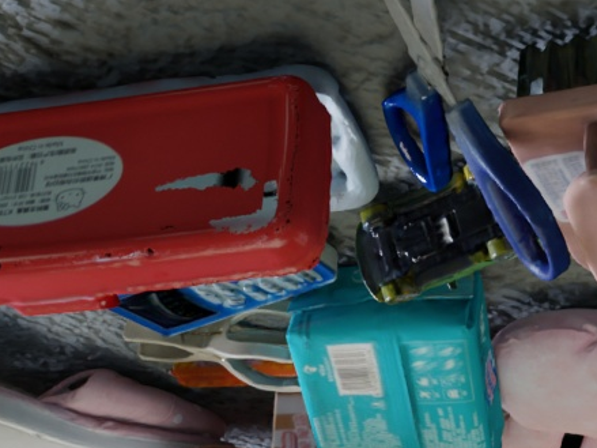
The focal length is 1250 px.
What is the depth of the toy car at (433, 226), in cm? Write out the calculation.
Endpoints: (359, 269), (492, 213)
Physical size ≈ 6.1 cm
Size in the image = √((492 - 359)² + (269 - 213)²) = 144 px
Depth = focal length · physical size / size in the image = 1250 · 6.1 / 144 = 53.0 cm
